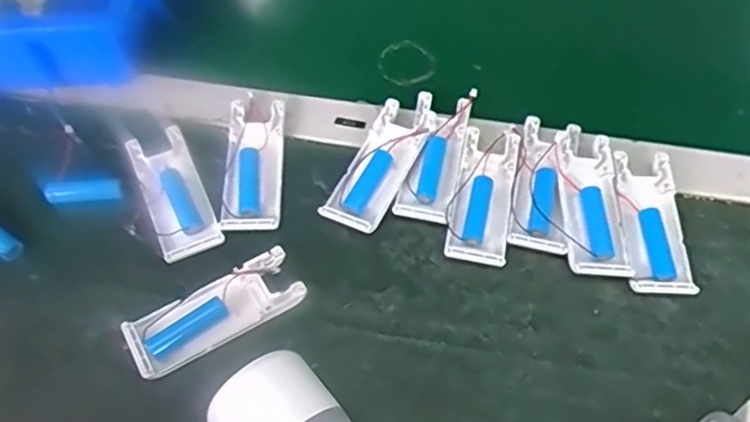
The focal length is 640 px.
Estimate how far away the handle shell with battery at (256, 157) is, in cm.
45.2
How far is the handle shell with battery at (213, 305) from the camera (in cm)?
39.7
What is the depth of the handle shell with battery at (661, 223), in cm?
43.5
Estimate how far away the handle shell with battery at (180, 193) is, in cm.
43.9
